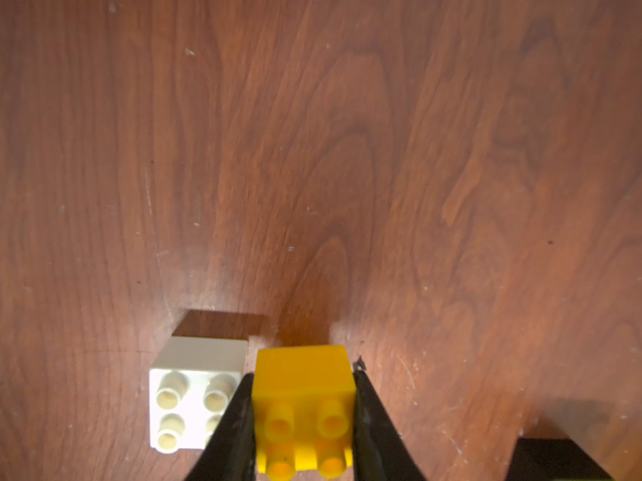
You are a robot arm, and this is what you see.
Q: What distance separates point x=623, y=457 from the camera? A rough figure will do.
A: 15 cm, roughly.
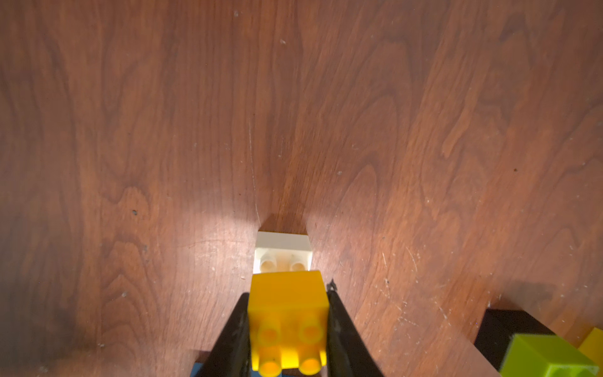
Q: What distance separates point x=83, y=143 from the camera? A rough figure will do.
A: 11 cm, roughly.
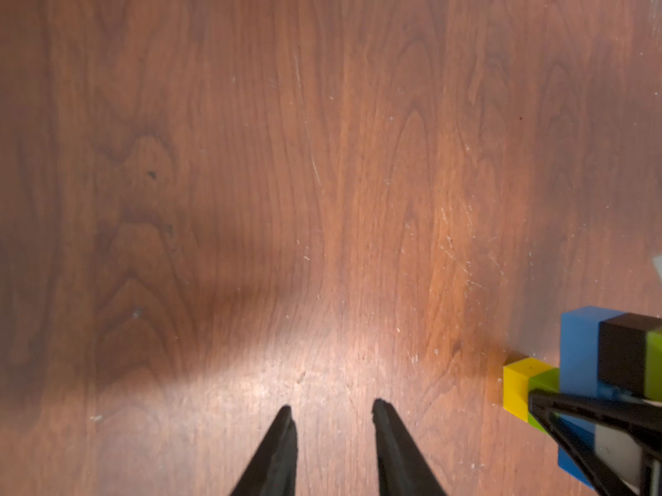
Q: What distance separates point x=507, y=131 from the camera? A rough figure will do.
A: 19 cm, roughly.
